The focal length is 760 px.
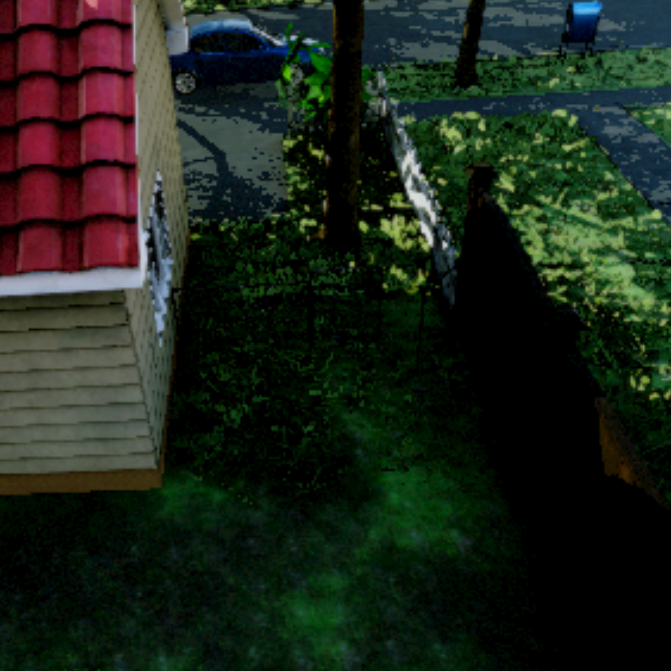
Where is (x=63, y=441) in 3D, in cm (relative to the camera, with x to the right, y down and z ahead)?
(-302, 117, 798)

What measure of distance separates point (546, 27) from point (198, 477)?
19184mm

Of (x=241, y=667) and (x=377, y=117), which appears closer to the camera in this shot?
(x=241, y=667)

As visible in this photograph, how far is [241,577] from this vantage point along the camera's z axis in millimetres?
7596

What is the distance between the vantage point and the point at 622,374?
10.4 m

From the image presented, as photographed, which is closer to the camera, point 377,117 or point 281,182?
point 281,182

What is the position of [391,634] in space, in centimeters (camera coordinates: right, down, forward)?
(48, 279, 709)

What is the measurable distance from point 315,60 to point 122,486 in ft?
30.3

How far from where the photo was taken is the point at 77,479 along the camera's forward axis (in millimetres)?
8371

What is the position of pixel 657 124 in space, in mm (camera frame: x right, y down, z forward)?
(6419, -4253, 17078)

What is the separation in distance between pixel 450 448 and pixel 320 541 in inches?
81.7

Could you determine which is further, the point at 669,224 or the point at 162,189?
the point at 669,224

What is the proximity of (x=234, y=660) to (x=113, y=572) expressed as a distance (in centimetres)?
167

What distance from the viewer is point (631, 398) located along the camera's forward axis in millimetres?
9913

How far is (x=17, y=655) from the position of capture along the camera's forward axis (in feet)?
22.3

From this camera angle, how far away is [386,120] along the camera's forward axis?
1612cm

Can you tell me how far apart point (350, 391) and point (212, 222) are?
5.18m

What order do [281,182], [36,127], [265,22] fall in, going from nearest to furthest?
1. [36,127]
2. [281,182]
3. [265,22]

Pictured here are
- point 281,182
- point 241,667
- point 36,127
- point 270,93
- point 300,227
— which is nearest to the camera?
point 36,127

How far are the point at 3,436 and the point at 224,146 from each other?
405 inches

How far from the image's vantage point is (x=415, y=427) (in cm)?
943

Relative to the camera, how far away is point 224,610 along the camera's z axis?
7.29m

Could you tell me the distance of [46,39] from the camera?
644 cm
